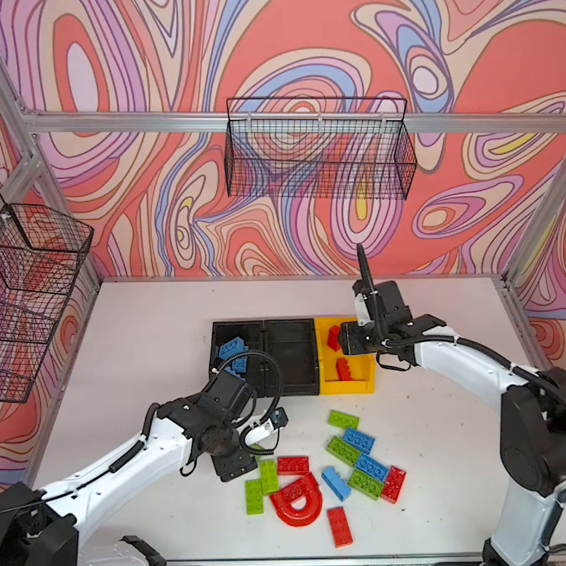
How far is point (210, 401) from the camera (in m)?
0.666
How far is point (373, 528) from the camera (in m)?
0.818
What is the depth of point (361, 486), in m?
0.851
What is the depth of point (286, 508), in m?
0.826
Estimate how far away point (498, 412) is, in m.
0.526
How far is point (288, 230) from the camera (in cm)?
117.4
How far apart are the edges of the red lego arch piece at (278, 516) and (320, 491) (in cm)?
9.3
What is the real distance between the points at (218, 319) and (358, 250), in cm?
45.4
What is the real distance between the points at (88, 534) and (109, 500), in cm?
3.7
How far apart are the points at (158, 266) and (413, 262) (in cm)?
73.5
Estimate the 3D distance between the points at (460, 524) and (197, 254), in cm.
90.7
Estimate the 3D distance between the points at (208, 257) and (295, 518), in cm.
73.1
